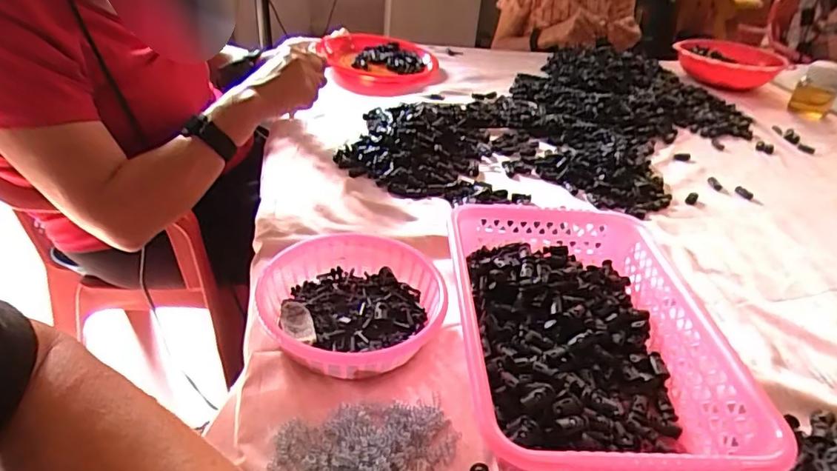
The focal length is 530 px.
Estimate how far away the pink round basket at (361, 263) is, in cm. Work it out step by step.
Endpoints: (255, 306), (447, 306)
Actual span: about 18.1 cm
Span in the image = 447 - 255 = 192 px
Distance from the camera = focal length * actual span / span in the image = 530 * 18.1 / 192 = 50.0 cm
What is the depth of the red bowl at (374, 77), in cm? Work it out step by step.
Endpoints: (317, 51), (438, 61)
Actual span: about 25.2 cm
Span in the image = sqrt((438 - 317)^2 + (61 - 51)^2) = 121 px
Distance from the camera = focal length * actual span / span in the image = 530 * 25.2 / 121 = 110.4 cm
